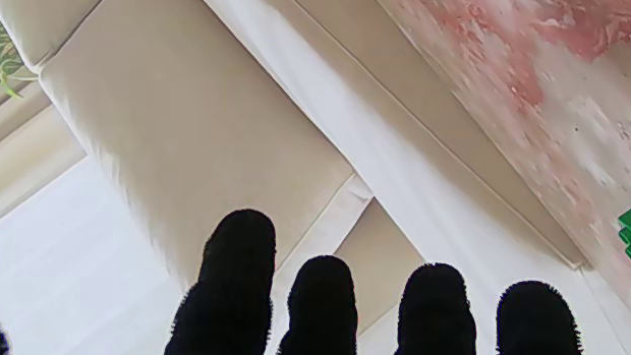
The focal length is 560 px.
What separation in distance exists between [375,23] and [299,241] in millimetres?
245

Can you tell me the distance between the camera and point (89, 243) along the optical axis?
59.8 cm

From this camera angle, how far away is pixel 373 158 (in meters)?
0.566

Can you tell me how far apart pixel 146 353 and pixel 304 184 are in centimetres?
23.7

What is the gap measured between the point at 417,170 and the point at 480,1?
0.231 metres

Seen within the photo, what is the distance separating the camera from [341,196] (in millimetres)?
574

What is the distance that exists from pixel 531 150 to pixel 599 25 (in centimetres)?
22.4

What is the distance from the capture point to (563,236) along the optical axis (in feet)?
1.732

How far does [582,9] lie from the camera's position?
0.827 feet

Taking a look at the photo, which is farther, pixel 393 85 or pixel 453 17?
pixel 393 85

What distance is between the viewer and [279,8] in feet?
2.039

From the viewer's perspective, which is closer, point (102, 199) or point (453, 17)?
point (453, 17)

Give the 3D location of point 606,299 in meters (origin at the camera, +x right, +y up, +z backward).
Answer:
(0.258, -0.108, -0.513)

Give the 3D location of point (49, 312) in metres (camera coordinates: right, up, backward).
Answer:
(-0.288, -0.146, -0.587)

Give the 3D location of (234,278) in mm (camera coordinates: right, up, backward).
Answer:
(-18, -22, -120)

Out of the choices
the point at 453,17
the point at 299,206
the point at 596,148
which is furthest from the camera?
the point at 299,206

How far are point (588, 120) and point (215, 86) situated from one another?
40.1cm

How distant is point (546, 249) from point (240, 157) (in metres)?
0.312

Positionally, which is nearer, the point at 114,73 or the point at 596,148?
the point at 596,148

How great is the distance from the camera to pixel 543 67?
33.0 centimetres

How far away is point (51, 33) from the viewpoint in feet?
2.128

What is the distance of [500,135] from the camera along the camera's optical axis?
515mm

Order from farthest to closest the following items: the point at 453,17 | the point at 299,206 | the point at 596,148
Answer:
the point at 299,206 > the point at 453,17 > the point at 596,148
